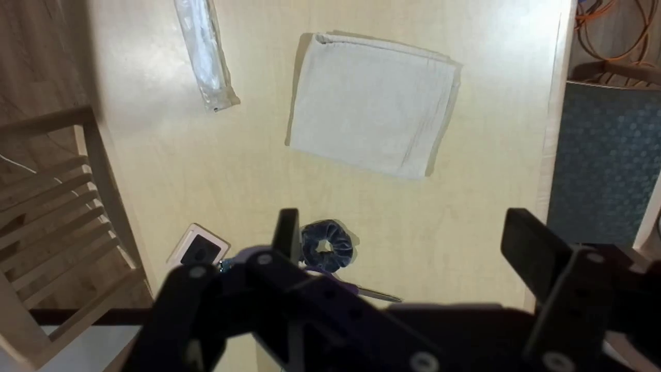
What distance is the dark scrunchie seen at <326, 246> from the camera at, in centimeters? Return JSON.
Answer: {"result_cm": 69.4}
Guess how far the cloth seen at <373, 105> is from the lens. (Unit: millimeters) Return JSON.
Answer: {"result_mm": 575}
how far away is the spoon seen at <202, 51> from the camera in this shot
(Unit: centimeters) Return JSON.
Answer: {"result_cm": 56.9}
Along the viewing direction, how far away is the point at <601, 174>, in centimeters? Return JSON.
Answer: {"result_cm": 88.2}
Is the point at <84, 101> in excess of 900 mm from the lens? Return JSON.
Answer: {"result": true}
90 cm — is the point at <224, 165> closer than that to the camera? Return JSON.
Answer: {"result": true}
